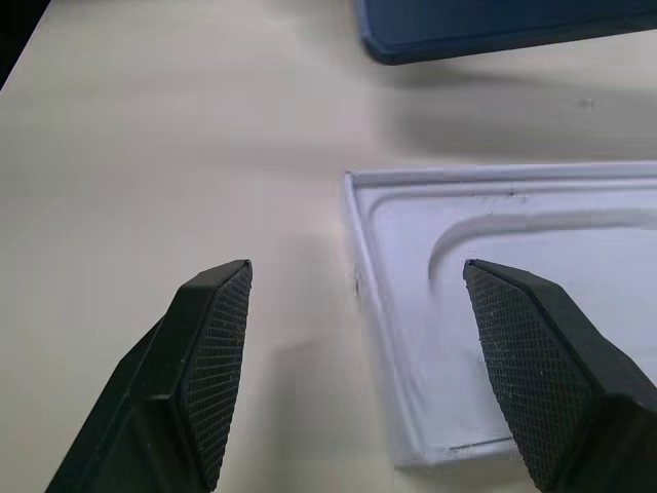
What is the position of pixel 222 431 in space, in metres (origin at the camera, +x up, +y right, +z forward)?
(-0.034, -0.019, 0.074)

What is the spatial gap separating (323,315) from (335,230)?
0.034 metres

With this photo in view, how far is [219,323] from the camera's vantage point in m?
0.075

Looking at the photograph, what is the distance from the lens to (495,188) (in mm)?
166

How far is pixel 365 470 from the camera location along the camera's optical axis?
0.110 metres

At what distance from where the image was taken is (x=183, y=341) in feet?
0.212

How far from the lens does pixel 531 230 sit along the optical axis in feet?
0.520

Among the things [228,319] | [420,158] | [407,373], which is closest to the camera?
[228,319]

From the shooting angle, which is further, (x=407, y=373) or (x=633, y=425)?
(x=407, y=373)

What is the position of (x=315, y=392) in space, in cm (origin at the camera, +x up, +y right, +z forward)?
(-4.4, -0.2, 12.1)

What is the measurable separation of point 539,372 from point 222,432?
0.058 metres

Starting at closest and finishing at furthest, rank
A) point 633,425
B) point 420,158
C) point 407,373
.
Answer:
point 633,425 < point 407,373 < point 420,158

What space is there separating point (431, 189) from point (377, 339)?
0.069 m

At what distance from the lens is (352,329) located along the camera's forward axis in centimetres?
13.3

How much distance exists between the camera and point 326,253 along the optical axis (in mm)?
147

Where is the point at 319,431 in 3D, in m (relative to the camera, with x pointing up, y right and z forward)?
(-0.053, -0.001, 0.115)

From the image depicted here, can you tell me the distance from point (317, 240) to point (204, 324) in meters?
0.085

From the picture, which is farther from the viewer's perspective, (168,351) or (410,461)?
(410,461)

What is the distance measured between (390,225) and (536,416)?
9.2 centimetres

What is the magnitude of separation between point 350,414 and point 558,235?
0.108 metres

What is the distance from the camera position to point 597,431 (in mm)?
58

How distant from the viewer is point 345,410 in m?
0.119

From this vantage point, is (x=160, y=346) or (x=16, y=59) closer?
(x=160, y=346)
